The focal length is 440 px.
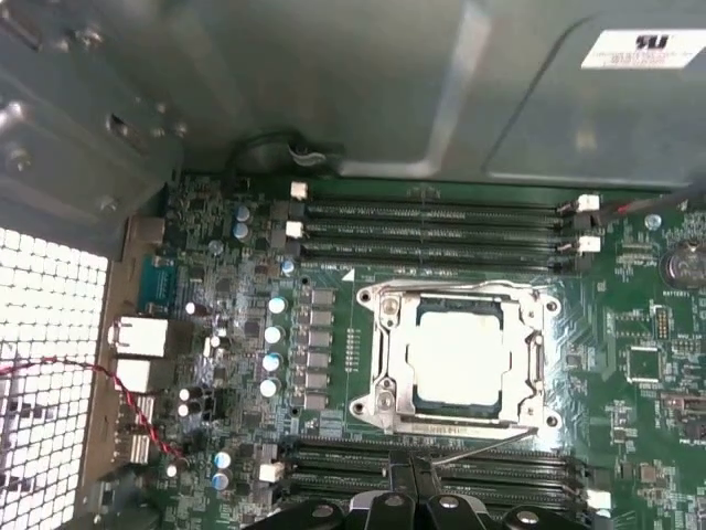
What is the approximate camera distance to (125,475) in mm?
206

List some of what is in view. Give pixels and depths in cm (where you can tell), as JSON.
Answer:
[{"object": "cpu cover", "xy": [382, 332], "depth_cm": 21.9}, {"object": "thin wire locking lever", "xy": [481, 449]}]

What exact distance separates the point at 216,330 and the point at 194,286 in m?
0.027

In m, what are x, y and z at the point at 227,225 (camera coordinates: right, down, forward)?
(-0.068, -0.023, 0.236)

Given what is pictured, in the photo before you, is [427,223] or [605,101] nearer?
[605,101]

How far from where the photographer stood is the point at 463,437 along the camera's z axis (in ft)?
0.693

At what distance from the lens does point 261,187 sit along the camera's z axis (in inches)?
9.40

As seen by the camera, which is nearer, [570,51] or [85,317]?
[570,51]

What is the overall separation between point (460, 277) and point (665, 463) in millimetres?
130

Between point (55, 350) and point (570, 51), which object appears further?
point (55, 350)

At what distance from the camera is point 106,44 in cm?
13.5

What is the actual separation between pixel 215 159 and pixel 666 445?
261mm

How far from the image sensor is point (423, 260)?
226 mm

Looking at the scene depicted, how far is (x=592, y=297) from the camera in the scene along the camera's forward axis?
8.65 inches

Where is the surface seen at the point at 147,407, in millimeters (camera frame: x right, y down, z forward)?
(-99, 66, 209)

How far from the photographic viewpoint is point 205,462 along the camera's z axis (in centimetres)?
21.8

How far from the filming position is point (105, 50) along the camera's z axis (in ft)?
0.451

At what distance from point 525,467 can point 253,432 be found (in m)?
0.133
